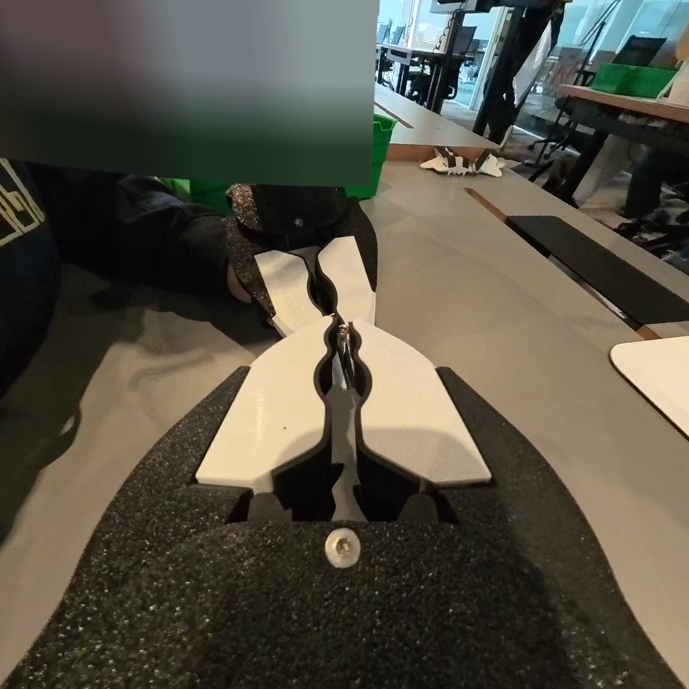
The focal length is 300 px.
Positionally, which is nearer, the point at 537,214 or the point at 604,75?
the point at 537,214

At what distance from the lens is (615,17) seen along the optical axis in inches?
132.44

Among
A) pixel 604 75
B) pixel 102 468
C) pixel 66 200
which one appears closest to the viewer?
pixel 102 468

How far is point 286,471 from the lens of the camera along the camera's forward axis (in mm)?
64

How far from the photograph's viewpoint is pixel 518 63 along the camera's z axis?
8.437ft

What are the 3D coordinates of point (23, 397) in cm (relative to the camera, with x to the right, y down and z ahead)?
(-21.3, 3.5, 19.6)

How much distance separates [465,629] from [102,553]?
2.33 inches

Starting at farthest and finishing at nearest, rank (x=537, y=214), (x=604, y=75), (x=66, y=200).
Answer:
1. (x=604, y=75)
2. (x=537, y=214)
3. (x=66, y=200)

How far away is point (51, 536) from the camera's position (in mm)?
148

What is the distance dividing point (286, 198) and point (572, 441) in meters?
0.25

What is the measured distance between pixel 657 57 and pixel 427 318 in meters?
4.88

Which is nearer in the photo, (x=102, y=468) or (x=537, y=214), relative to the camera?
(x=102, y=468)

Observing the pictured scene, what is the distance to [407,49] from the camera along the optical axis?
343.3 cm

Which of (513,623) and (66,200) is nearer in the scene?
(513,623)

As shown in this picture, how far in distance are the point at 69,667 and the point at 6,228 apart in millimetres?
248

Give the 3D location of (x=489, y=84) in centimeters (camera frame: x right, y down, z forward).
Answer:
(127.2, -227.8, 260.2)

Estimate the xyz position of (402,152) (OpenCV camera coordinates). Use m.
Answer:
(0.123, -0.407, 0.628)

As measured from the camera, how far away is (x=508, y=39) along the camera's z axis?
2425 millimetres

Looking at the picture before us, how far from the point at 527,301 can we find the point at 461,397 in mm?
295

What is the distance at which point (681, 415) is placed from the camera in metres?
0.23

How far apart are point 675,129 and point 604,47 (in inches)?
150.91

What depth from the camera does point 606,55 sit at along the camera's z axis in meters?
3.54

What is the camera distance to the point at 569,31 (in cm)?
384.4
